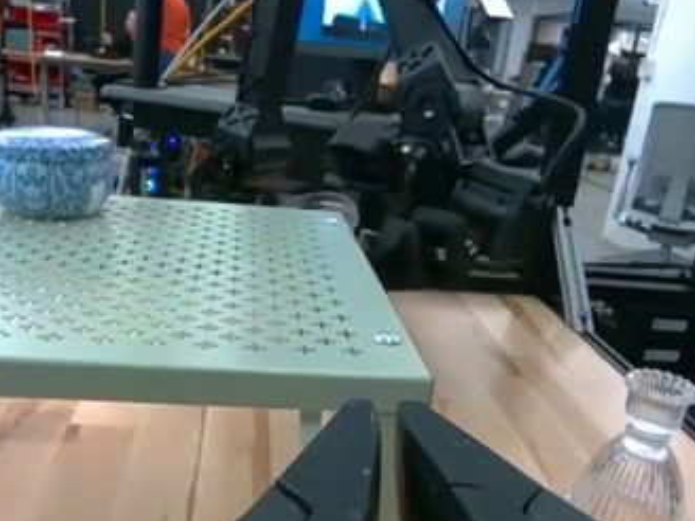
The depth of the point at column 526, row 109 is 62.5 cm.
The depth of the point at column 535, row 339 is 52.8 cm.
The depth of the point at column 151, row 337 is 22.9 cm.
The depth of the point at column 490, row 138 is 64.2 cm.
